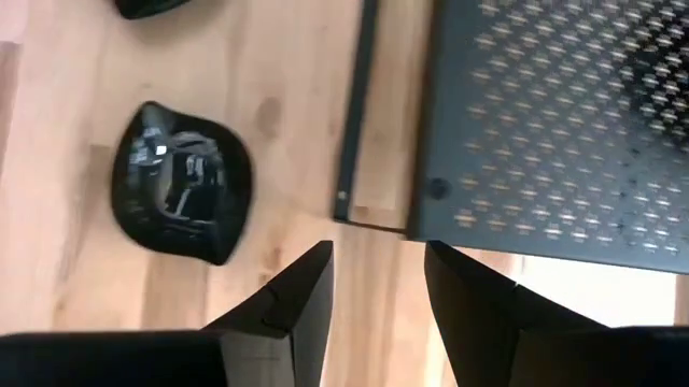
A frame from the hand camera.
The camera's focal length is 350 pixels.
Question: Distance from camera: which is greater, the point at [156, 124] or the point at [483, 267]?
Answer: The point at [156, 124].

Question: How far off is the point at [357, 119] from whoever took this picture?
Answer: 27.7 centimeters.

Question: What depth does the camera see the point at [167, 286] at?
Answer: 23.8 centimeters.

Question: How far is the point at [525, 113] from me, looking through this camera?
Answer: 16.0 centimeters.

